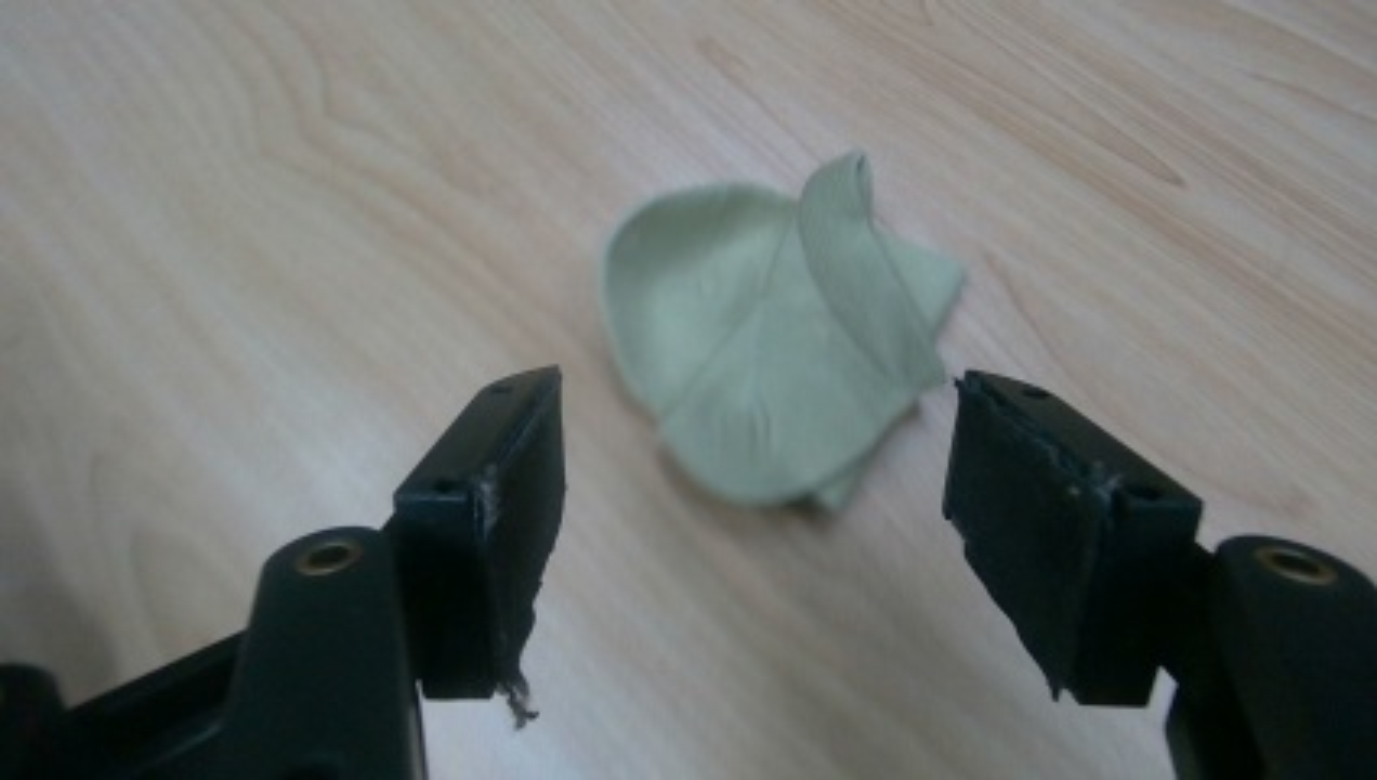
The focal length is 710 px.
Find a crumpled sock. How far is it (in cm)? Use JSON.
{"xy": [771, 349], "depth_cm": 18.8}
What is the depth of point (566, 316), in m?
0.205
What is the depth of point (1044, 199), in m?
0.206
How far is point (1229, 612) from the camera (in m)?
0.061
